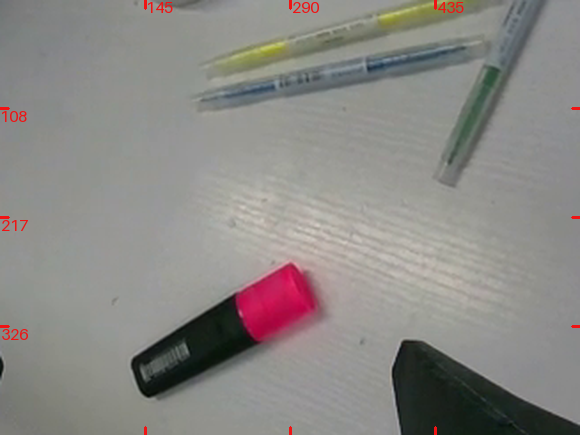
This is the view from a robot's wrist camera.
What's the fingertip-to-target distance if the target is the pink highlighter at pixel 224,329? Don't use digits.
One hundred eighty-eight millimetres
